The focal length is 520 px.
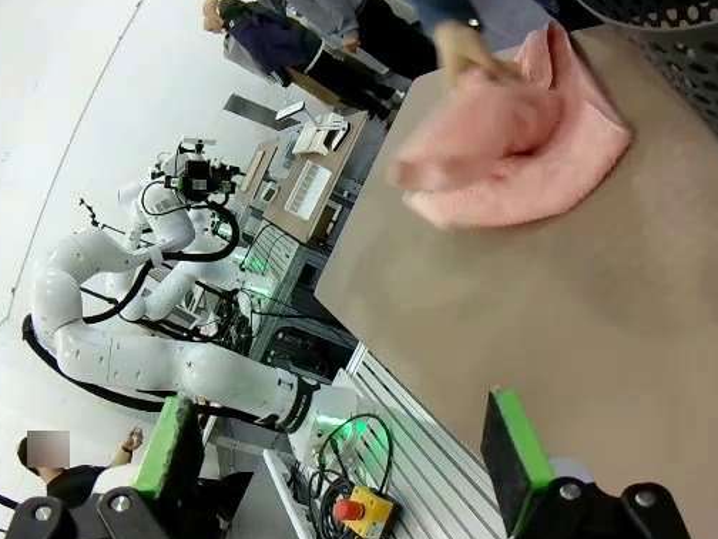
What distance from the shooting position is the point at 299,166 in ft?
7.941

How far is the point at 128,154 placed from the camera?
331.2 cm

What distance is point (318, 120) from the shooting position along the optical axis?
2.499m

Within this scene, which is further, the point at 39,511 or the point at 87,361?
the point at 87,361

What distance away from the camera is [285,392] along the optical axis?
1029 millimetres

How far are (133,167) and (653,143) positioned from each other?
3494 millimetres

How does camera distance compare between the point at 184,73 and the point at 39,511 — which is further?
the point at 184,73

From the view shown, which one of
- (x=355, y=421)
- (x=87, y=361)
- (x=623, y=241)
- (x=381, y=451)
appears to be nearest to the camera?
(x=623, y=241)

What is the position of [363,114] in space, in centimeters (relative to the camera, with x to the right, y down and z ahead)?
(2.6, -64.2, 207.4)

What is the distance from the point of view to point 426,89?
3.684ft

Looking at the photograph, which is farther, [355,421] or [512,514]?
[355,421]

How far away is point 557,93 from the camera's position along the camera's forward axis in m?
0.662

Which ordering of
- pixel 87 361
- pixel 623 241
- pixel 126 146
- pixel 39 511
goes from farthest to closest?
pixel 126 146 → pixel 87 361 → pixel 623 241 → pixel 39 511

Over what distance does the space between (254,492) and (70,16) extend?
10.950 feet

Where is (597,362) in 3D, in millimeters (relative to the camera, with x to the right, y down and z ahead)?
(232, 90, 458)

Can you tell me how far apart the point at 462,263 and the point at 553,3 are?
42.5cm

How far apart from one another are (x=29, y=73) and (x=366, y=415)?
11.117 feet

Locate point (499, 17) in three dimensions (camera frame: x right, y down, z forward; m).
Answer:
(0.931, -1.617, 2.979)

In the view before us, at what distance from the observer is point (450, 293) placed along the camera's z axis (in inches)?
28.81

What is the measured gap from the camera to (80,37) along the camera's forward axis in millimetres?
2953

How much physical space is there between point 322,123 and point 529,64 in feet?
5.673

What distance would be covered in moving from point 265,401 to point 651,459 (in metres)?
0.787

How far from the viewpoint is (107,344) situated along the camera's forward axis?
2.881ft
